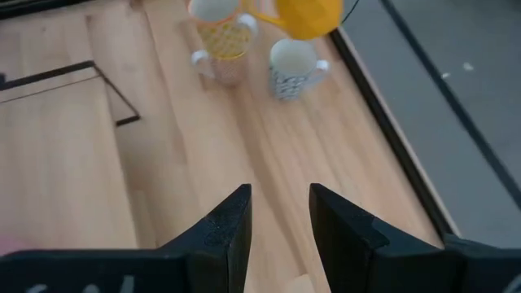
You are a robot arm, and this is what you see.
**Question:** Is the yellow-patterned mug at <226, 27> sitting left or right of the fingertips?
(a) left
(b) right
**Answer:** (a) left

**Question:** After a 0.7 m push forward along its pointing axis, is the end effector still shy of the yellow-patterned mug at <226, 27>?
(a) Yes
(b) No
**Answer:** (b) No

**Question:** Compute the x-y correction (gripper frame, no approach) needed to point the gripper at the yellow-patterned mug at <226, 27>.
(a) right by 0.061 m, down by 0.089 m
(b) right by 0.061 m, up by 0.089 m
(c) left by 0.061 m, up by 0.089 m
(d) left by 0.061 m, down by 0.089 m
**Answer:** (c) left by 0.061 m, up by 0.089 m

